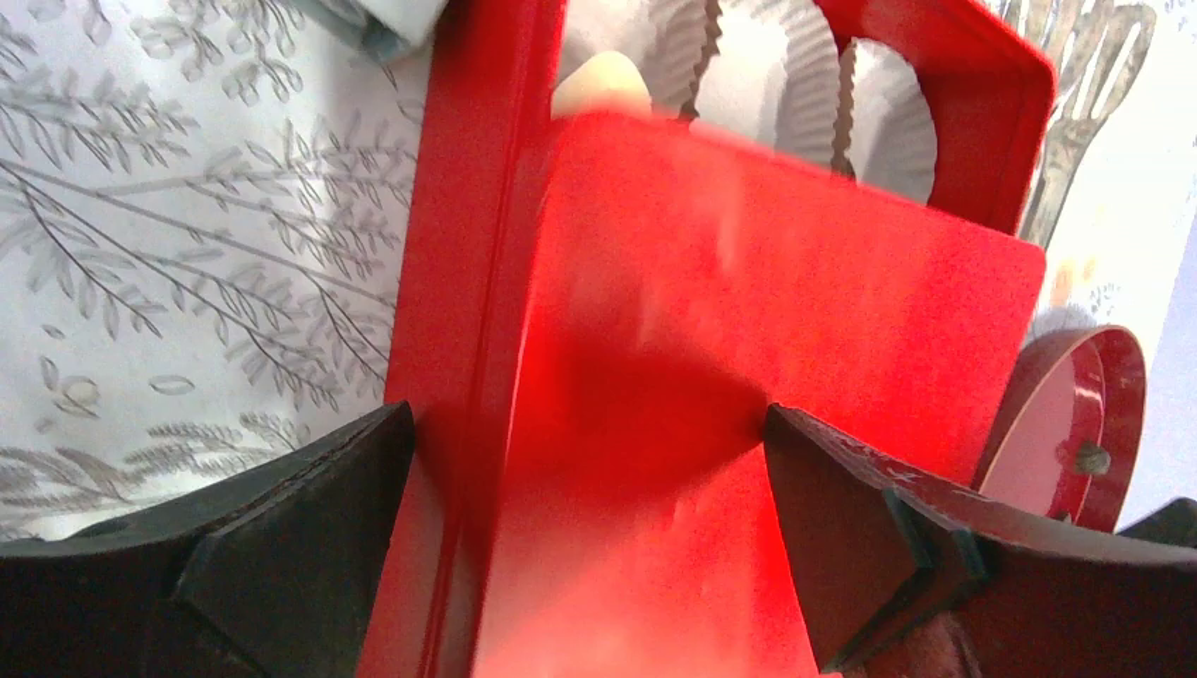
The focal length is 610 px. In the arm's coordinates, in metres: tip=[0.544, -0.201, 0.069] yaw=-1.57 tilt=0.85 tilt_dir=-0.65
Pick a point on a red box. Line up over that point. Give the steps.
Red box: at (473, 170)
Spot straight below the gripper: (592, 421)
Error right in the image ~ -0.025 m
Error up in the image ~ 0.060 m
Image right, in the arm's axes = (cos(yaw), sin(yaw)) = (cos(-1.57), sin(-1.57)) = (0.001, -1.000)
Image up, in the arm's axes = (-sin(yaw), cos(yaw)) = (1.000, 0.001)
Move = error right * image right + error up * image up = -0.025 * (0.001, -1.000) + 0.060 * (1.000, 0.001) = (0.060, 0.025) m
Target = tip + move = (0.544, -0.201) + (0.060, 0.025) = (0.604, -0.176) m
Distance to move = sqrt(0.060**2 + 0.025**2) = 0.065 m
Lined up before moving (within 0.02 m)? 0.065 >= 0.02, so no
